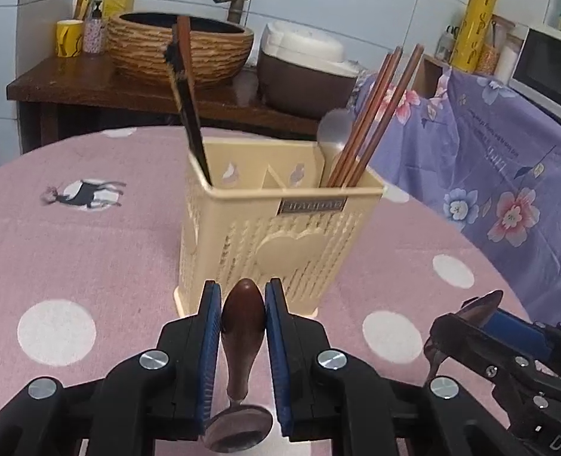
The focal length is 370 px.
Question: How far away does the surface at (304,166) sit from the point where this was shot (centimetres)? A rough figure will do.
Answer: 30

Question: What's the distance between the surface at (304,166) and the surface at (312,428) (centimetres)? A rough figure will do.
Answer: 25

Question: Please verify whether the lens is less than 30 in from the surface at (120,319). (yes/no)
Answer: yes

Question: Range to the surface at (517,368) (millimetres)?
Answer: 114

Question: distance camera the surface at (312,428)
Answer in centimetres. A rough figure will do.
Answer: 7

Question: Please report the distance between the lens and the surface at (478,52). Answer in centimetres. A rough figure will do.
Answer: 103

